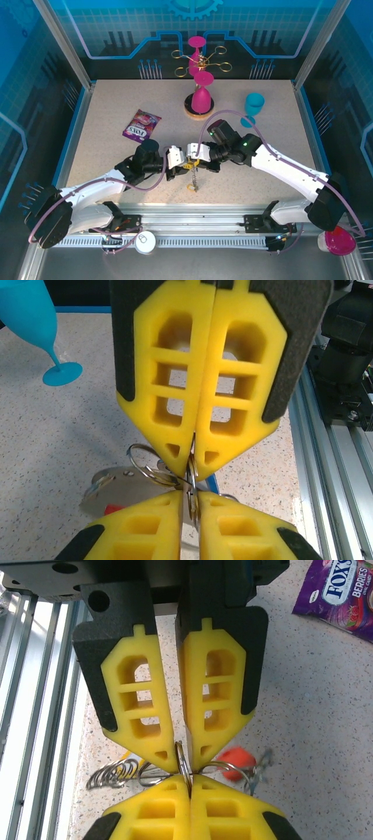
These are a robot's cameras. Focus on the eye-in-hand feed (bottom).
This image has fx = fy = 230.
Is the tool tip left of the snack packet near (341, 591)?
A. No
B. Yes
B. Yes
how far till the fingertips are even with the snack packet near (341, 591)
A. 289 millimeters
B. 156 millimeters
A. 289 millimeters
